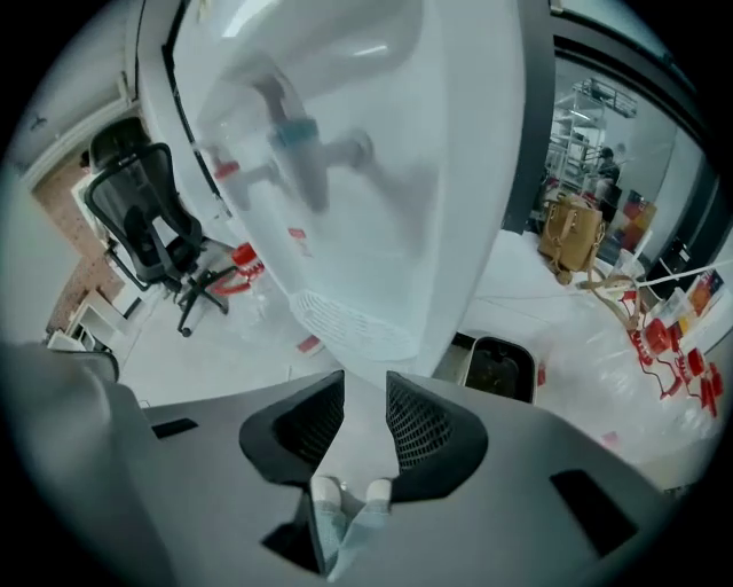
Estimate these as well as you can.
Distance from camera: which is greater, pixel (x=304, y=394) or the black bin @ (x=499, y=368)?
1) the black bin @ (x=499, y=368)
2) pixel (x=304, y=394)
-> 1) the black bin @ (x=499, y=368)
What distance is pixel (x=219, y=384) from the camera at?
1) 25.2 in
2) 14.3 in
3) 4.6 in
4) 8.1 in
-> 1) 25.2 in
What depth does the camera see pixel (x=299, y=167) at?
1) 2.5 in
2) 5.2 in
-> 2) 5.2 in
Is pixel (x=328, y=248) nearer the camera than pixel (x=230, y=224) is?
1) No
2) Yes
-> 2) Yes
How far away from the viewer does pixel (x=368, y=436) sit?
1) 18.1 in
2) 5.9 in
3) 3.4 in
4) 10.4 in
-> 1) 18.1 in
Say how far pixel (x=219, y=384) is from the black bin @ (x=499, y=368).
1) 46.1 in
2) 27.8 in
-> 1) 46.1 in
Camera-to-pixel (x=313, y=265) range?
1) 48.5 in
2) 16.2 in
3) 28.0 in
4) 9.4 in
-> 4) 9.4 in
